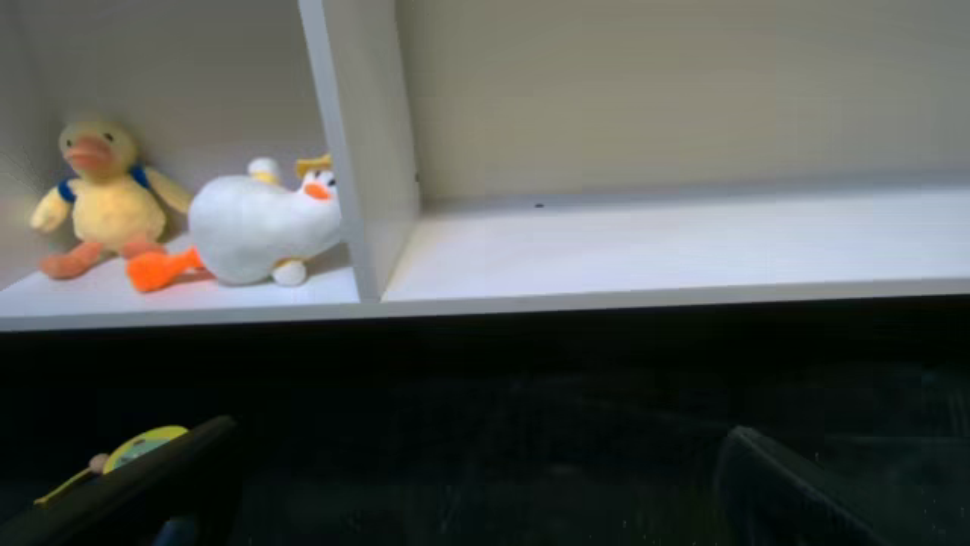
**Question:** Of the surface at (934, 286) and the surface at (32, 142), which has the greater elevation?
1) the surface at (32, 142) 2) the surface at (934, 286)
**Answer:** 1

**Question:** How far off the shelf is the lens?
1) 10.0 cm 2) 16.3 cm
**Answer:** 2

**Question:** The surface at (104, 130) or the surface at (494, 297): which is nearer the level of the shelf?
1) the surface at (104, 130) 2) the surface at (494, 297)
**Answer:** 2

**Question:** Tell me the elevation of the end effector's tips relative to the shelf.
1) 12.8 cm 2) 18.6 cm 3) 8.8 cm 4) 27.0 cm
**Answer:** 3

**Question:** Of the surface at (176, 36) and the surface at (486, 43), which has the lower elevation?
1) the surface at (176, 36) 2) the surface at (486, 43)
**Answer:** 2

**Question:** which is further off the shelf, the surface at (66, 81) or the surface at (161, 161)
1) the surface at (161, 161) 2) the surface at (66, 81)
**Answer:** 2

